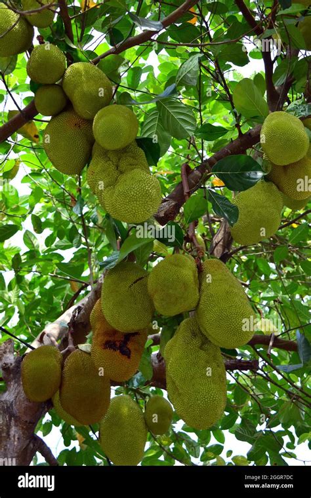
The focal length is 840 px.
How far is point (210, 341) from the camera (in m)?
3.120
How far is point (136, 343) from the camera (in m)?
3.451
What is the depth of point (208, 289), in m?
3.094
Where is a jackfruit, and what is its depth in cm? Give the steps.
Pixel: (195, 375)
Endpoints: (186, 319), (205, 428)
Size in the image = √((205 − 186)² + (428 − 319)²) = 111 px
True size ≈ 40.0 cm
Depth = focal length × true size / size in the image = 840 × 40.0 / 111 = 302.7 cm
